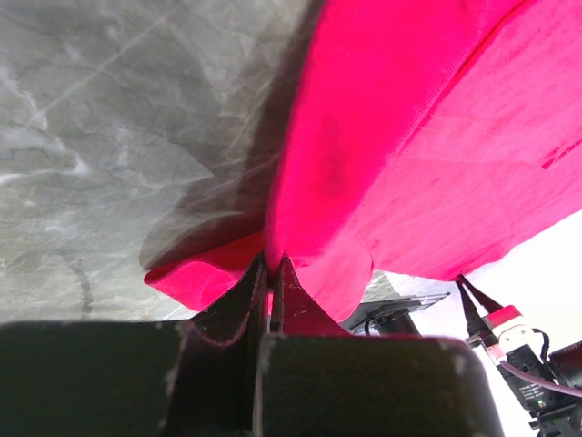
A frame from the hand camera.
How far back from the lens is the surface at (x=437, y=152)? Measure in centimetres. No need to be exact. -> 17 centimeters
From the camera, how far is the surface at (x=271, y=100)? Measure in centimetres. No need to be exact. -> 11 centimeters
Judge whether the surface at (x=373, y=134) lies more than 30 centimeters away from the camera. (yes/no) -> no
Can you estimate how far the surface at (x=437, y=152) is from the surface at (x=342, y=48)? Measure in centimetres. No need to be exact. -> 9 centimeters
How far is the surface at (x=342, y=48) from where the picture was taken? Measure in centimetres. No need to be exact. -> 10 centimeters
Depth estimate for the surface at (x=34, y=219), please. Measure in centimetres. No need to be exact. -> 11 centimeters
